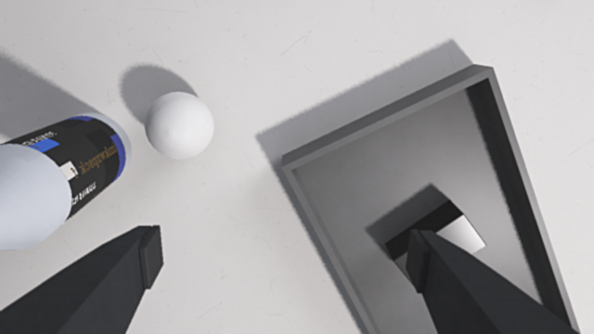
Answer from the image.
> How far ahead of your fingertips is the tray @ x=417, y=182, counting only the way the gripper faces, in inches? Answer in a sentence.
The approach depth from the fingertips to the tray @ x=417, y=182 is about 9.7 in.
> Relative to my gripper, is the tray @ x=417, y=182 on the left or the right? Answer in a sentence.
Compared with the jaws, the tray @ x=417, y=182 is off to the right.
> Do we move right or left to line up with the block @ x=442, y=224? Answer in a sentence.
The block @ x=442, y=224 is positioned to the gripper's right.
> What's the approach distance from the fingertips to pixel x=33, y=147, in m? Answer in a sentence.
For the fingertips to be even with pixel x=33, y=147, the arm must advance 0.142 m.
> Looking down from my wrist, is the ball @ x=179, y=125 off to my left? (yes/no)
yes
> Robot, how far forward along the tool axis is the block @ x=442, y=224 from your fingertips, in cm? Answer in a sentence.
The approach-axis offset between the TCP and the block @ x=442, y=224 is 21.6 cm.
